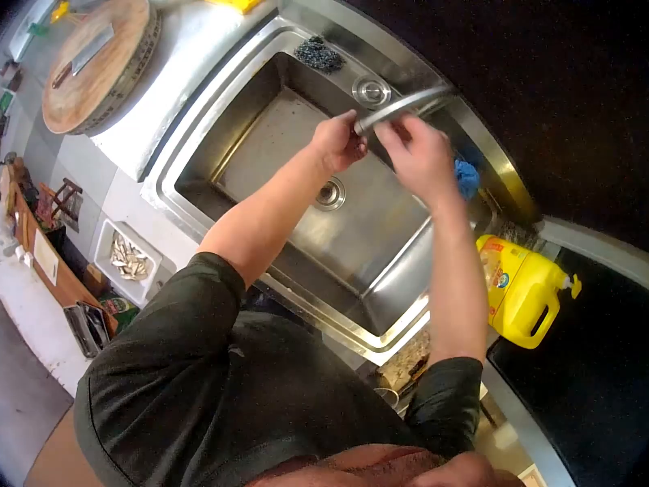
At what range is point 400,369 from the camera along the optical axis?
65.8cm

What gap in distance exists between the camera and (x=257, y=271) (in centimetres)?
32.1

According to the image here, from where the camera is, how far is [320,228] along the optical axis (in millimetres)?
788

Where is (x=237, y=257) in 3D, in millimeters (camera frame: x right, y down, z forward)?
(-108, 17, 299)

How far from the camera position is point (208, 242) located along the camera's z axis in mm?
298

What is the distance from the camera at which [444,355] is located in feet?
0.948

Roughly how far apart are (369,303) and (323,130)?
553mm

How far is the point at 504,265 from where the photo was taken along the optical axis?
43.5 cm

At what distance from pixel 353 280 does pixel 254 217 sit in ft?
1.889

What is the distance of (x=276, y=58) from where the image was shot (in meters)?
0.559

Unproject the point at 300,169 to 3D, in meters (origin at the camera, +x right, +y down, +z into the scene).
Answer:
(-0.034, -0.106, 0.344)

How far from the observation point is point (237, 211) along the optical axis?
316mm

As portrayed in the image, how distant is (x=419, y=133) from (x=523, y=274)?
367 mm

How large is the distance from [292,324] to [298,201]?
25.3cm

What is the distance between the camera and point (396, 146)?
10.69 inches

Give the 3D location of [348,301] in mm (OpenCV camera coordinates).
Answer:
(88, 207, 878)

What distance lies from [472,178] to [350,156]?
0.308 m

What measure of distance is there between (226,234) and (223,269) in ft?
0.155
